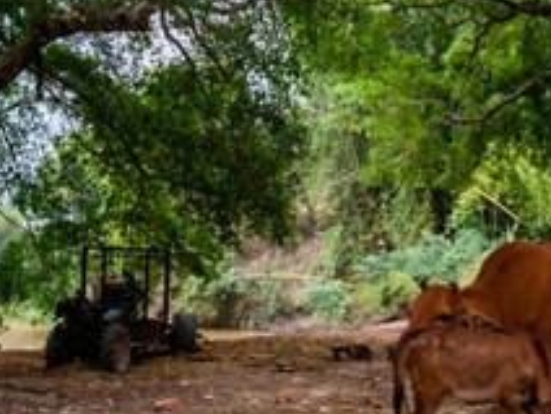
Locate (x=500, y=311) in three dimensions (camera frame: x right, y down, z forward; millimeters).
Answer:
(1374, 630, 8925)

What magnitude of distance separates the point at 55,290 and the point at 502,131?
7.54m

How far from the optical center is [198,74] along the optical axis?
16.1 metres

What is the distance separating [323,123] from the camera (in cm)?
3387

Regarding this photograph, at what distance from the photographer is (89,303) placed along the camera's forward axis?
17.6 meters

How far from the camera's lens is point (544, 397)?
820 cm

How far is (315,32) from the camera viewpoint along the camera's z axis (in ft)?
53.7

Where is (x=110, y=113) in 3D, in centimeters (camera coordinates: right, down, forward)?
(-175, -102, 1614)

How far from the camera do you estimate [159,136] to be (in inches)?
638

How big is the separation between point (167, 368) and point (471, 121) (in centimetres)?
706

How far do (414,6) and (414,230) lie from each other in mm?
12921

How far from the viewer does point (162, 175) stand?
16.5m

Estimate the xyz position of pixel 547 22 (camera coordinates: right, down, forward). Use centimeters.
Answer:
(410, -277, 2180)

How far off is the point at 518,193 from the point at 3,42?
1552 centimetres

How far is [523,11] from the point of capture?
65.9 feet

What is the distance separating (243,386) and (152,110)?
127 inches

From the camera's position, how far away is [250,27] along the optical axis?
15.1 metres
